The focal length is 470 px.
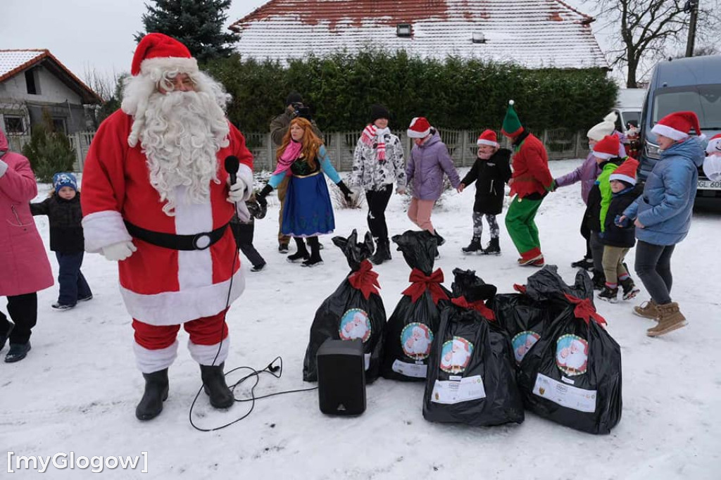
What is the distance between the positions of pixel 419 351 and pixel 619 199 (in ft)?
8.88

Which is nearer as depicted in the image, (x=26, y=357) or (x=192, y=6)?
(x=26, y=357)

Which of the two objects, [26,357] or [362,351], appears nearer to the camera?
[362,351]

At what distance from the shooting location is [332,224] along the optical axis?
5.74m

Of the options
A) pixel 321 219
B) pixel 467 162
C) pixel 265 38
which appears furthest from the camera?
pixel 265 38

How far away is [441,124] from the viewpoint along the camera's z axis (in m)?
14.2

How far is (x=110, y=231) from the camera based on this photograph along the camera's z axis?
2363mm

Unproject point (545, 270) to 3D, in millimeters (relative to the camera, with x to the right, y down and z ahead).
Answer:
(1156, 192, 2914)

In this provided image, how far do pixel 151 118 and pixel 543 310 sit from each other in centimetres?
255

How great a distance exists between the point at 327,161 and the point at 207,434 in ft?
11.8

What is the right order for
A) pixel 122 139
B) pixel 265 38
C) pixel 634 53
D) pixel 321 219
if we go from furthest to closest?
pixel 634 53 → pixel 265 38 → pixel 321 219 → pixel 122 139

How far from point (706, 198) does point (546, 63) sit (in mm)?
12425

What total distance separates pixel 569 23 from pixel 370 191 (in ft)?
59.5

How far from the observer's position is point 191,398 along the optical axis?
300 cm

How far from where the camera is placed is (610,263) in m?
4.39

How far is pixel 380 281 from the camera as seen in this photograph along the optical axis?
512 centimetres

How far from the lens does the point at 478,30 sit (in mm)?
18953

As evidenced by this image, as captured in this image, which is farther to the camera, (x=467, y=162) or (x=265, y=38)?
(x=265, y=38)

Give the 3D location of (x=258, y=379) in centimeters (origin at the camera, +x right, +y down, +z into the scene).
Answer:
(-70, 96, 320)

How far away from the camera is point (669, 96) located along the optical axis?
8.52 meters

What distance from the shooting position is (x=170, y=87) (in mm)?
2477

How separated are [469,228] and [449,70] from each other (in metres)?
7.72

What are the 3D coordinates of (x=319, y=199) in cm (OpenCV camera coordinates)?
(-50, -49, 562)
